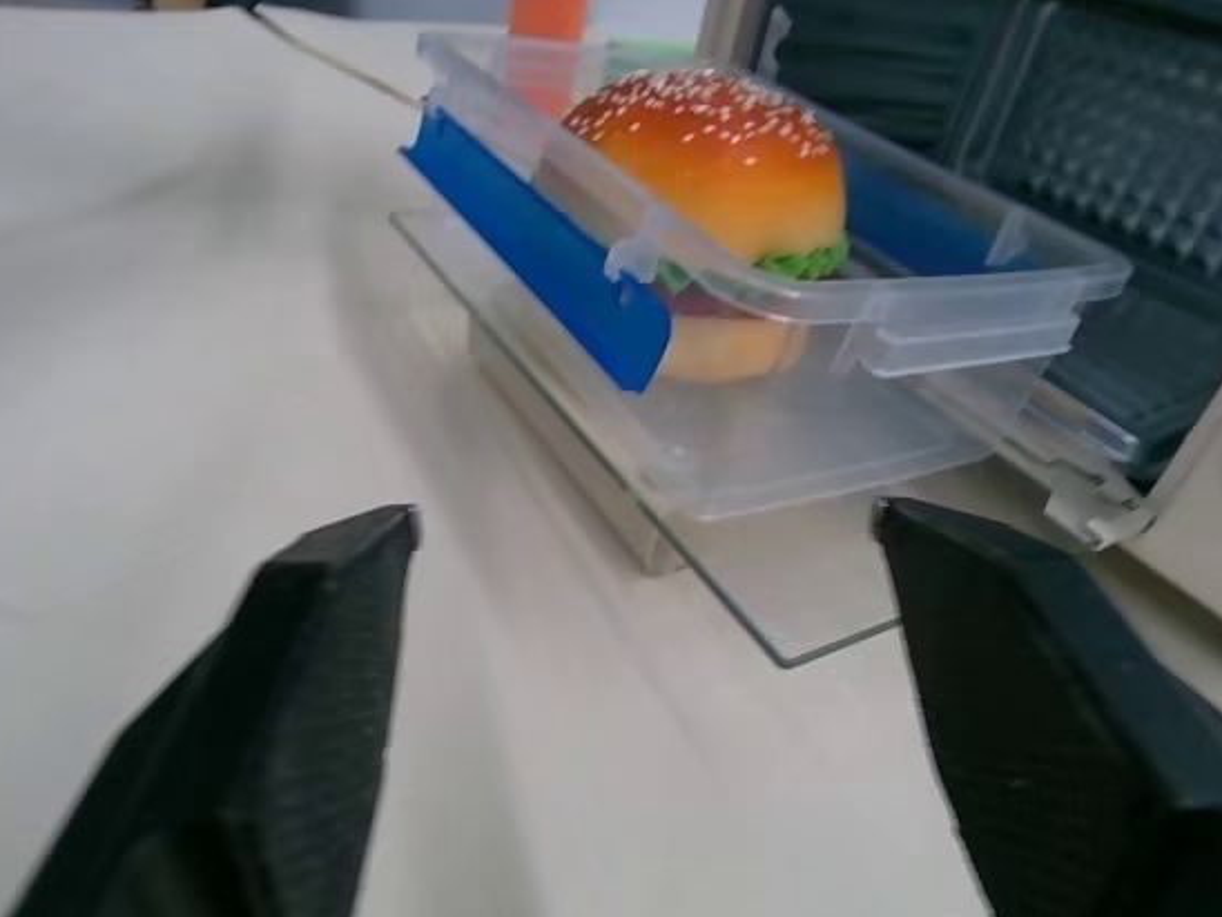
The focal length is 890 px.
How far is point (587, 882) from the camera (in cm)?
16.8
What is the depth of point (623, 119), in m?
0.246
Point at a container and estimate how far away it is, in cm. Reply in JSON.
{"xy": [946, 320], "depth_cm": 20.5}
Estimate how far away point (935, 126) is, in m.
0.473
